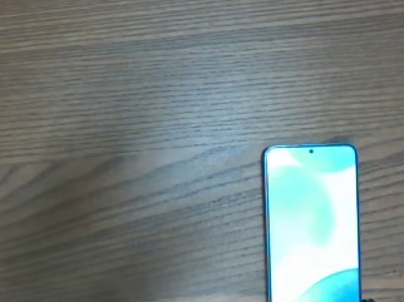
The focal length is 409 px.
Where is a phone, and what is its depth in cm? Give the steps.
Pixel: (310, 240)
Edges: (267, 243), (358, 241)
Size in the image = √((358 - 267)² + (243 - 241)²) = 91 px
Real size ≈ 7.3 cm
Distance = focal length · real size / size in the image = 409 · 7.3 / 91 = 32.8 cm
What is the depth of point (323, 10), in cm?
33.1
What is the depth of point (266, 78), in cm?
33.1
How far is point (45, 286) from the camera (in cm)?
32.9
